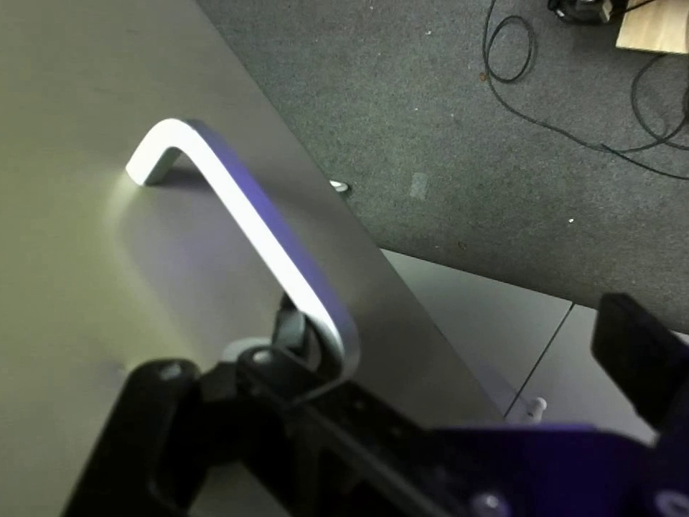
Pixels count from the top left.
From where the picture was taken, the point at 311,135 is about 1.50 m away.
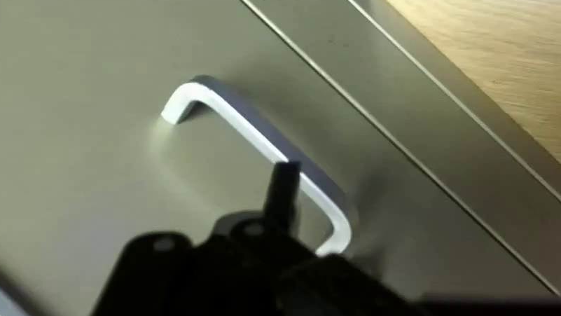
From where the picture was taken, the point at 326,314 is about 0.09 m away.
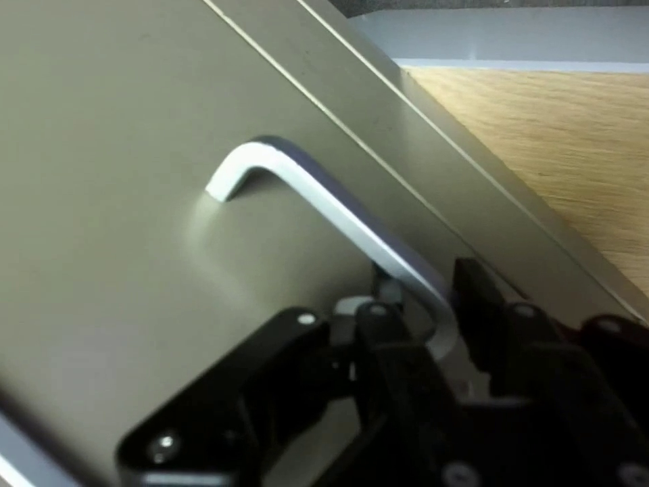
From where the picture was taken, the point at 357,50 is about 0.32 m away.
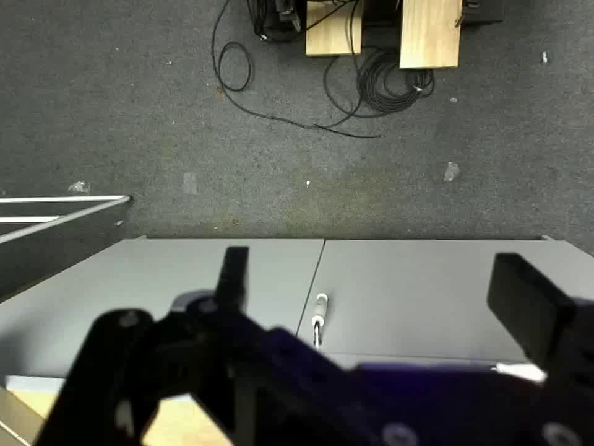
From where the picture was taken, the point at 109,259 is about 1.19 m away.
